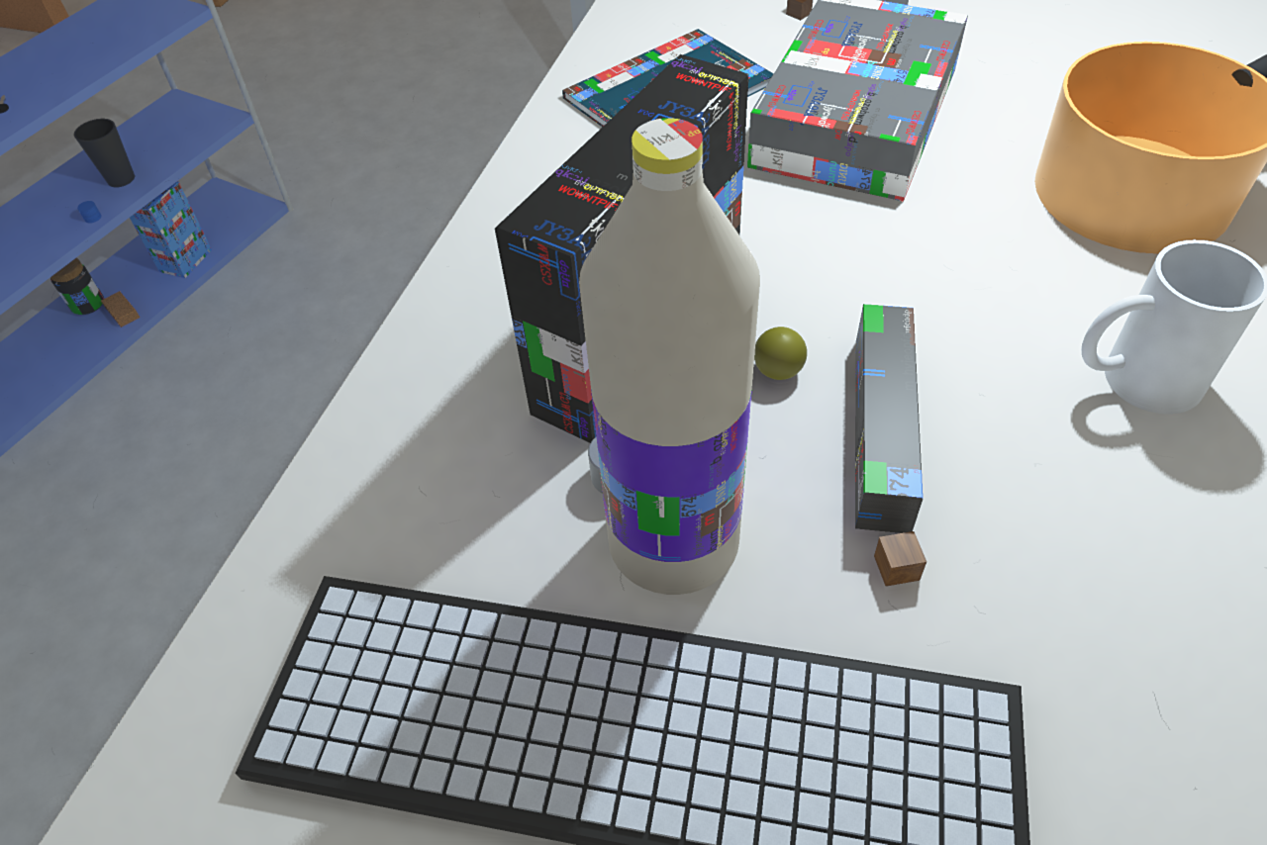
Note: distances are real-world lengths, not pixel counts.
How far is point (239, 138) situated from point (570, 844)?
2101 millimetres

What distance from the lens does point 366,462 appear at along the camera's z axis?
0.704 meters

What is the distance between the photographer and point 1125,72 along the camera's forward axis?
0.861 m

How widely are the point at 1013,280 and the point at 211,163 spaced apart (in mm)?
1913

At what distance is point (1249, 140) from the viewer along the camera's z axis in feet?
2.692

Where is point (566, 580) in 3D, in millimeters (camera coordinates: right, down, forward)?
(-44, 103, 635)

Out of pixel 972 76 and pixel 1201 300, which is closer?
pixel 1201 300

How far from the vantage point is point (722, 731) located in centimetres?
54.9

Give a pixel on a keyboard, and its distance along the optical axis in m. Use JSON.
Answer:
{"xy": [631, 730], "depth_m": 0.555}

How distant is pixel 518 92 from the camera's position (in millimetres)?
2300

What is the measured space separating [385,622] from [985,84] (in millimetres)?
782

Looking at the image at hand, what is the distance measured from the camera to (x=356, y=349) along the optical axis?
178.1 cm

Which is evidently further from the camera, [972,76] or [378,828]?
[972,76]

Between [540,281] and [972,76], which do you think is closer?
[540,281]

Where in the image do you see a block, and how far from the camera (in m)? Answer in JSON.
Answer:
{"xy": [900, 558], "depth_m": 0.609}

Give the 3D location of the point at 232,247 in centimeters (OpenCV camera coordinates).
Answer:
(-80.6, -35.1, 195.4)

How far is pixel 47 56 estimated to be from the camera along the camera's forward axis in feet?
5.324

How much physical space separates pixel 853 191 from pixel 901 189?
4.3 centimetres

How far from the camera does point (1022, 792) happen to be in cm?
52.5
